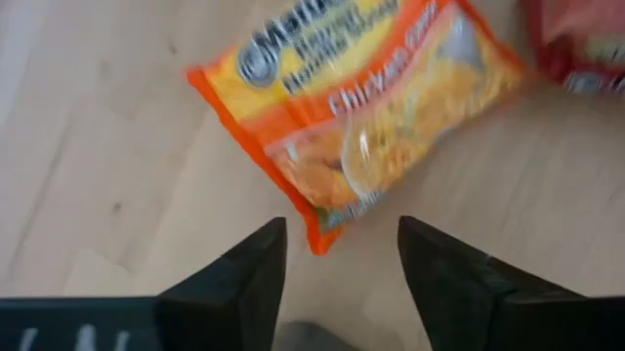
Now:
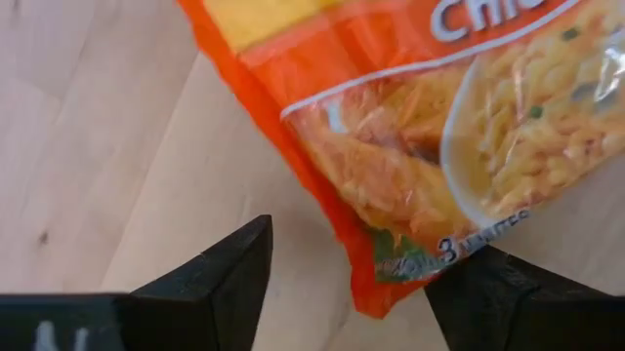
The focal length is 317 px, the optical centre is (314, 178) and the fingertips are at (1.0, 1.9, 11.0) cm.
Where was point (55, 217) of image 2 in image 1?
[124, 194]
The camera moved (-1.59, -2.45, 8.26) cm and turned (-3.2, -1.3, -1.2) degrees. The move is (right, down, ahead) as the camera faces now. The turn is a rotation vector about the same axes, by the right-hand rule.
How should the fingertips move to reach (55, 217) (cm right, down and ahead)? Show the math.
Same point in image 1: (124, 194)
Lens distortion: small
With the camera's turn undone = (124, 194) rotated by (3.2, 1.3, 1.2) degrees = (134, 172)
Parallax in x = 134 - 55 = 79 px
Pixels from centre = 134 - 314 = -180 px
Depth = (focal length * move right - pixels from centre * move ahead) / parallax = (317 * (-1.59) - (-180) * 8.26) / 79 = (-504.03 - (-1486.8)) / 79 = 982.77 / 79 = 12.4 cm
Right of the camera ≈ -10.3 cm
Down from the camera ≈ 1.6 cm
From the fingertips = (right, down, depth) - fingertips = (-10.3, 1.6, 12.4) - (1.0, 1.9, 11.0) = (-11.3, -0.3, 1.4) cm
If I closed now, would that point be between the fingertips? no
